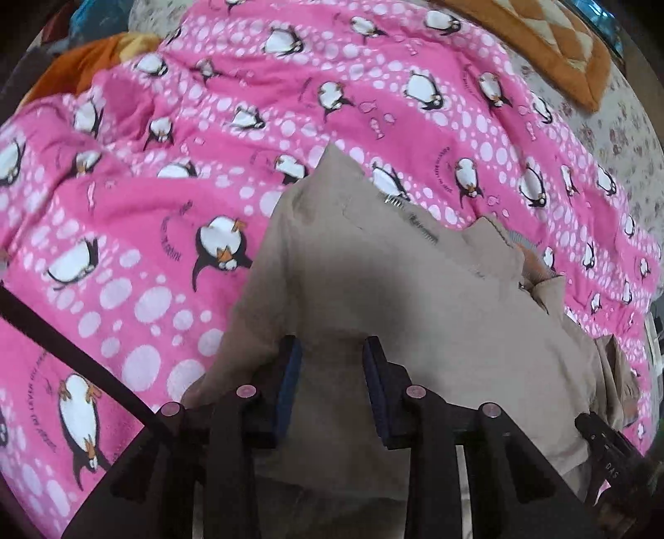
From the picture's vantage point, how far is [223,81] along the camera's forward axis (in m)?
0.237

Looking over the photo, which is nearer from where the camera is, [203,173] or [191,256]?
[191,256]

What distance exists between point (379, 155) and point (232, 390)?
27.8 cm

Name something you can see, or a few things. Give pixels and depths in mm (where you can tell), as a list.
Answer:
- jacket [415, 299]
- orange quilted cushion [539, 37]
- blanket [165, 165]: 183 mm
- floral bedspread [623, 137]

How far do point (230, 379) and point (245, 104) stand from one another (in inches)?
11.95

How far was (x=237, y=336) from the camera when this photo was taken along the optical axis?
10.7 centimetres

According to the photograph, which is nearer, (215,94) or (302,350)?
(302,350)

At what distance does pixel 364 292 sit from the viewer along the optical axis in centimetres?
12.6

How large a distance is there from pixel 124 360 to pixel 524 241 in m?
0.402

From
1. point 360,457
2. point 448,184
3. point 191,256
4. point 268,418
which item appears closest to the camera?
point 268,418

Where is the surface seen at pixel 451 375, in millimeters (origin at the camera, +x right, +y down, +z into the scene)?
(67, 55, 126)

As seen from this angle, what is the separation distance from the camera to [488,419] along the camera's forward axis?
0.061 metres

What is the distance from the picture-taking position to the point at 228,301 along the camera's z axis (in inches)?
5.03

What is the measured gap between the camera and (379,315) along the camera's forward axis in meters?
0.124

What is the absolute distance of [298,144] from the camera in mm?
247

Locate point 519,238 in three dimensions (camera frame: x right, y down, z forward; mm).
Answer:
(244, -52, 265)

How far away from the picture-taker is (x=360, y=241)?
0.440 ft

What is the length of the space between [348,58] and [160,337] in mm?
336
